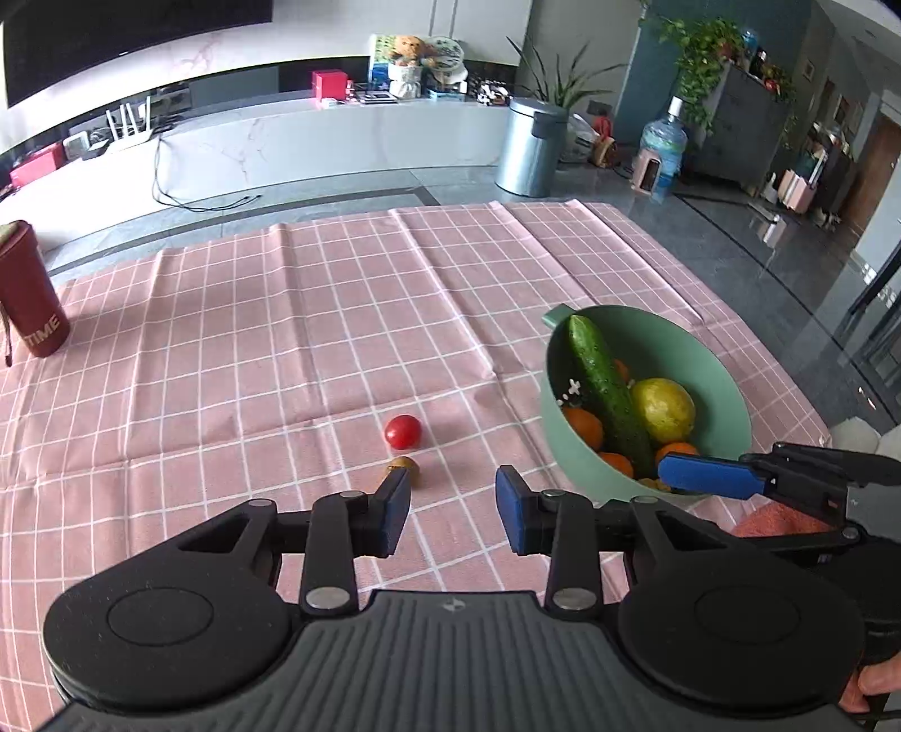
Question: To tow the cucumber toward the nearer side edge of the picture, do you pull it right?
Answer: Yes.

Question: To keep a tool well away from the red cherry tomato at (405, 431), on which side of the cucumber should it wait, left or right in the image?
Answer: Right.

